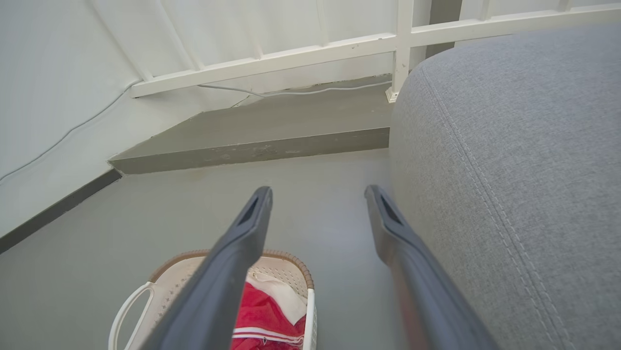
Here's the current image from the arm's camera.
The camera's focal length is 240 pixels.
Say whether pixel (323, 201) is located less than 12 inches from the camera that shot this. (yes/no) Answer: No
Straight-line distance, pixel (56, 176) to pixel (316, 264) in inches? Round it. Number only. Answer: 34
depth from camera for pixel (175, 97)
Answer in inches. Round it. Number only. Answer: 33
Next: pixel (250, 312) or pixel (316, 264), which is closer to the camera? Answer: pixel (250, 312)
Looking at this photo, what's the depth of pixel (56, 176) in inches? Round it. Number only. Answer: 28
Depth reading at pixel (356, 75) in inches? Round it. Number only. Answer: 34
